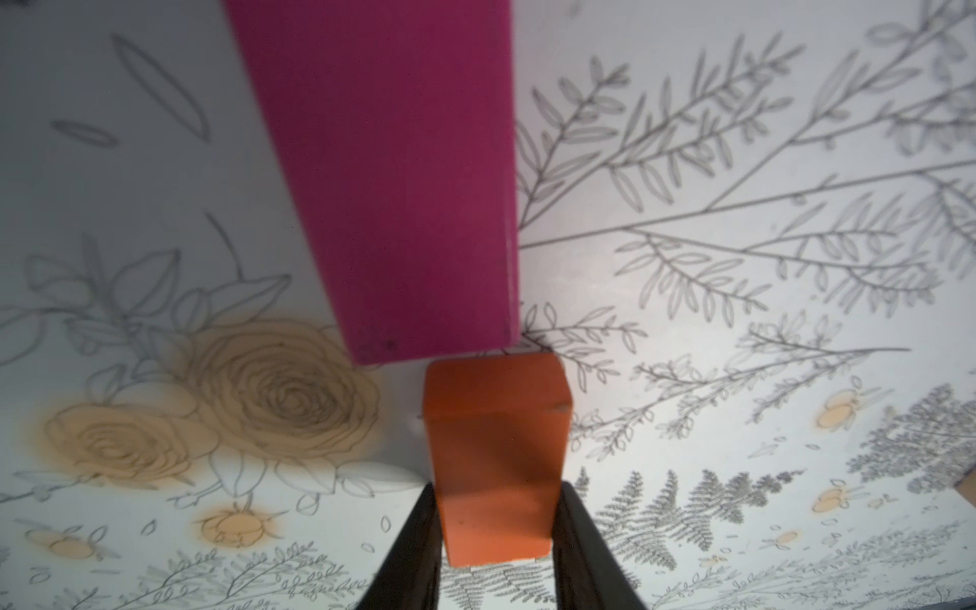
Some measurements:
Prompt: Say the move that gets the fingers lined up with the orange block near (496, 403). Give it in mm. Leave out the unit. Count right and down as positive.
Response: [1, -40]

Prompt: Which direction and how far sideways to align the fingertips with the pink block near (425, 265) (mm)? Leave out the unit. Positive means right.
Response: -10

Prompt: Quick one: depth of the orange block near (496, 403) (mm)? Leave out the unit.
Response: 69

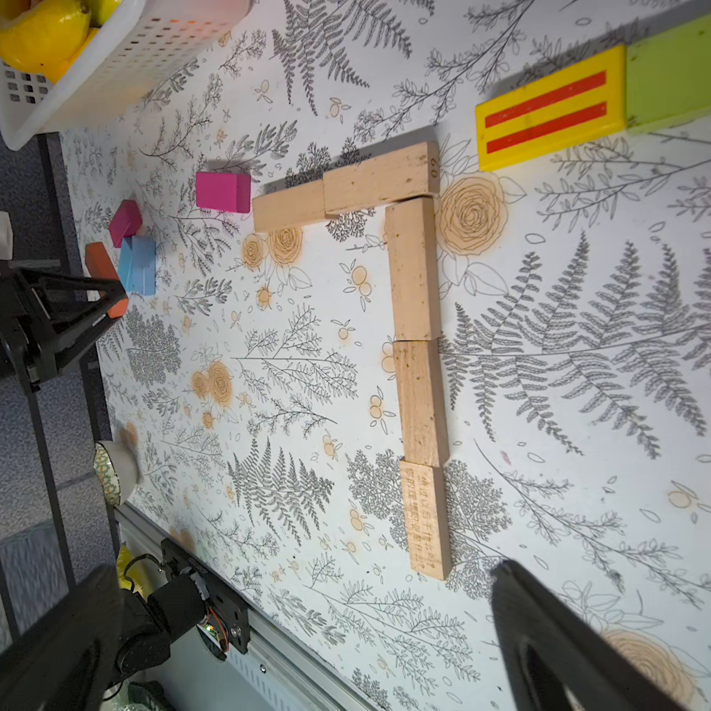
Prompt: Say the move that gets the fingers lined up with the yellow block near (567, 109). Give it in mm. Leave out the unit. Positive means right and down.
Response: [112, -101]

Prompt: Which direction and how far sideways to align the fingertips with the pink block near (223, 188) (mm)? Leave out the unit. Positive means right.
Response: -70

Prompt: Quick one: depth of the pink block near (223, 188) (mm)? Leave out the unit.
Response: 337

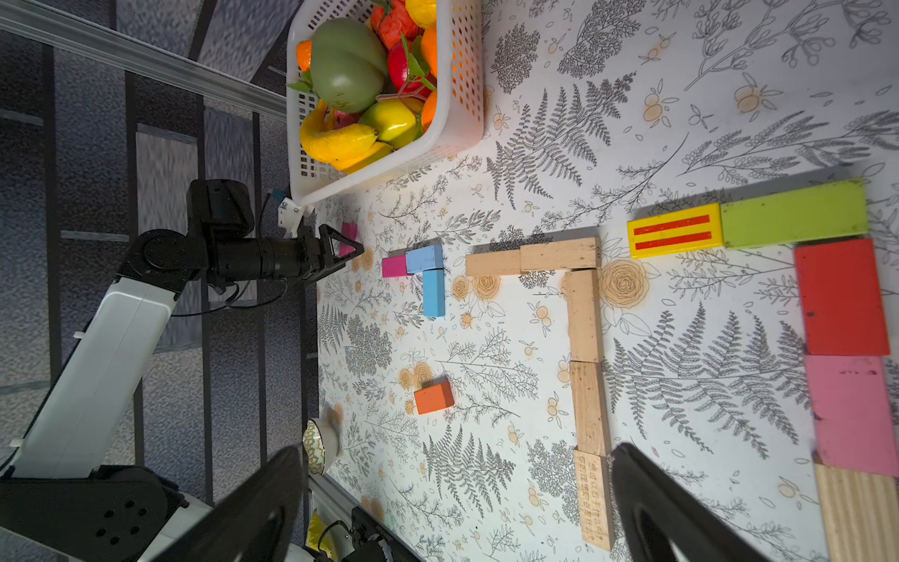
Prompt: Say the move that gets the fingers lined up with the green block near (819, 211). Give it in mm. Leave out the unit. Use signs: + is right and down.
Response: [214, -40]

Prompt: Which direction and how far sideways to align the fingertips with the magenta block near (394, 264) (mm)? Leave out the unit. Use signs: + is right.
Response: -91

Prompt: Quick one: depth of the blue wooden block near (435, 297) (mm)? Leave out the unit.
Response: 413

